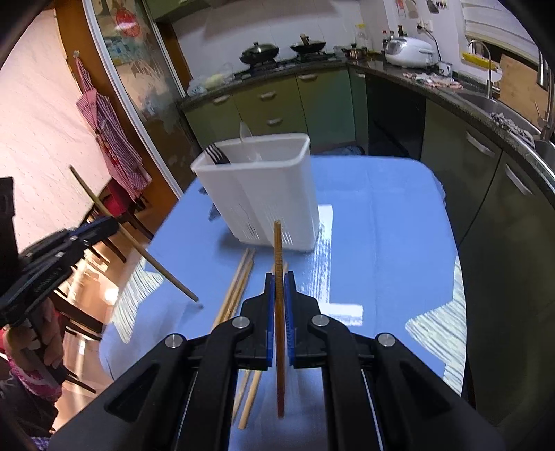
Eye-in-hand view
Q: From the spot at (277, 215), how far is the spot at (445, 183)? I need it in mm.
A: 796mm or so.
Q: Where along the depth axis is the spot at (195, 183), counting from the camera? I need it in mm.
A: The camera is 559mm from the spot at (195, 183).
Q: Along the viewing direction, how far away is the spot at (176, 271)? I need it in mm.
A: 362mm or so.
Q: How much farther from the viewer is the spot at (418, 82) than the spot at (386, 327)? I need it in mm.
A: Something like 371mm.
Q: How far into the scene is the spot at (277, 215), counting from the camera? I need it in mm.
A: That's 272mm.
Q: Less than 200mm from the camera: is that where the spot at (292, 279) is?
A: Yes.
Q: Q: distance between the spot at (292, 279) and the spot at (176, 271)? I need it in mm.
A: Just about 318mm.
